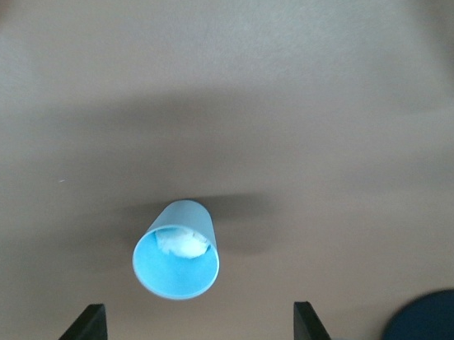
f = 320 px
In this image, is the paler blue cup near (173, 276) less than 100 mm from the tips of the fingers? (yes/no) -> no
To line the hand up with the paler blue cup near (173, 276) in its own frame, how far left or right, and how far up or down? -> 38 mm left / 49 mm down
